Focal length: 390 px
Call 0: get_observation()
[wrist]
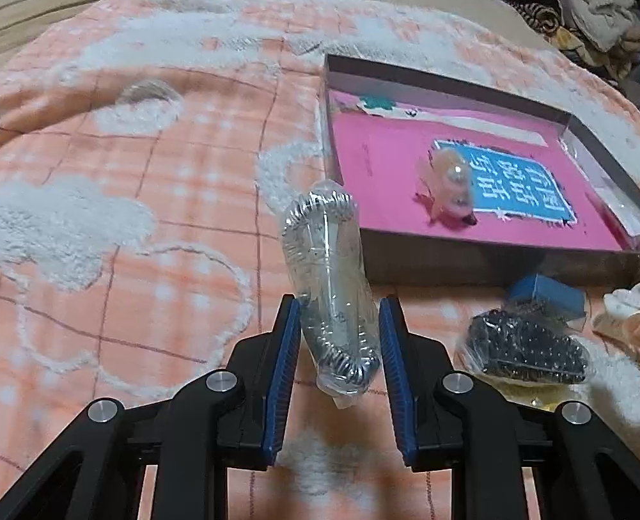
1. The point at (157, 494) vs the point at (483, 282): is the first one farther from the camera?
No.
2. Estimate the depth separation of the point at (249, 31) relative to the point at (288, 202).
7.3 in.
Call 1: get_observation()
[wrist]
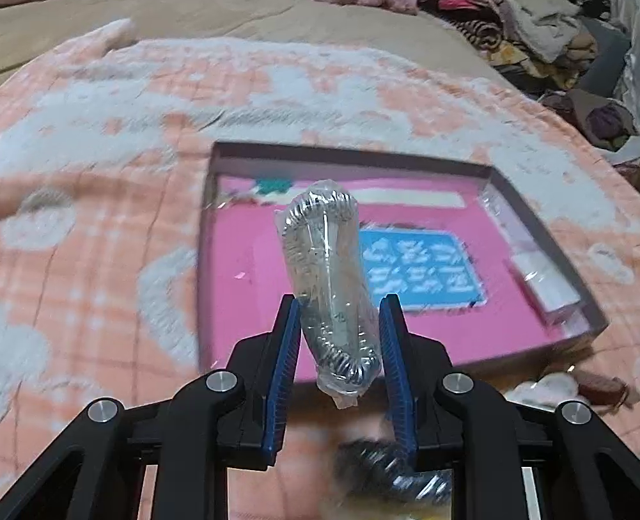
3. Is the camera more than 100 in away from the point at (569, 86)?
No.
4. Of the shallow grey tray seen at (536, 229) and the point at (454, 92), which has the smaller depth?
The shallow grey tray seen at (536, 229).
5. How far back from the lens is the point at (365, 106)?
21.3 in.
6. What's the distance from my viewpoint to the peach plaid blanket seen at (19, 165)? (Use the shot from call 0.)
8.8 in.
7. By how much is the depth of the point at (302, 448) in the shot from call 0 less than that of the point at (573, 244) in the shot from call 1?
9.1 in.
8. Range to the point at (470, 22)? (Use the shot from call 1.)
52.9 in.
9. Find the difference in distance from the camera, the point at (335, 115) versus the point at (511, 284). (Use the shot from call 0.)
3.8 in.
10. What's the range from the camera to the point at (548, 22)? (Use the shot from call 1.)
51.2 in.
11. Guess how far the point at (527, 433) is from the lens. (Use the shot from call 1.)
2.7 in.
